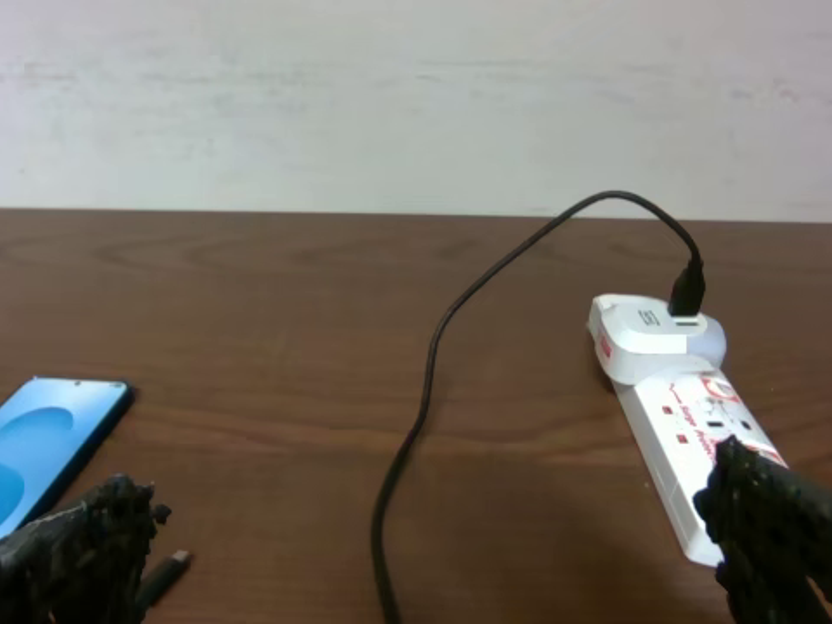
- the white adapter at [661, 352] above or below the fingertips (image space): above
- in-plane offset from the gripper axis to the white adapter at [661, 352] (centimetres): right 15 / down 9
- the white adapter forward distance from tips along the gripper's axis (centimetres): 22
